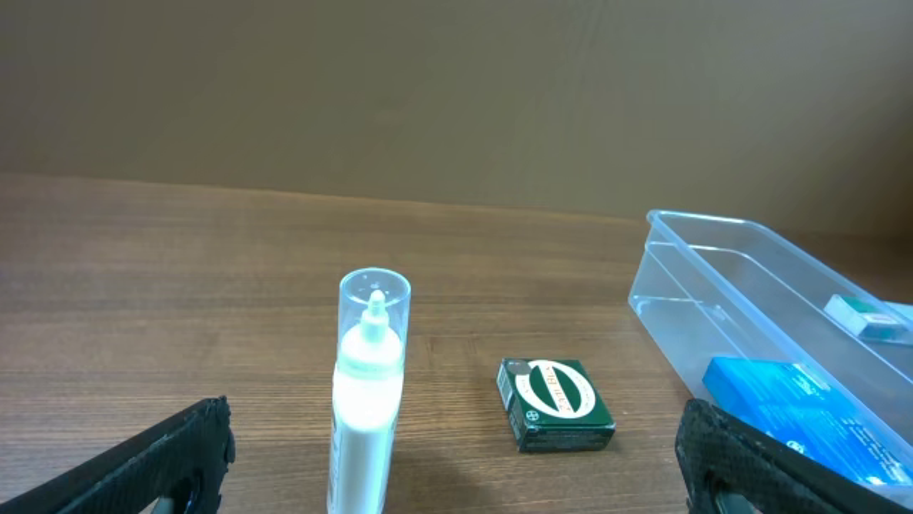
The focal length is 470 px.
Along the direction of approach, how far does the green box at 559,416 lie ahead of the tips in cm? No need to be exact. Return JSON. -> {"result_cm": 15}
Along the direction of approach, how far does the bottle lie ahead of the tips in cm? No need to be exact. Return JSON. -> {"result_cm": 7}
Along the direction of approach, how far does the container at 733,291 lie ahead of the tips in cm? No need to be exact. Return JSON. -> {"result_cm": 21}
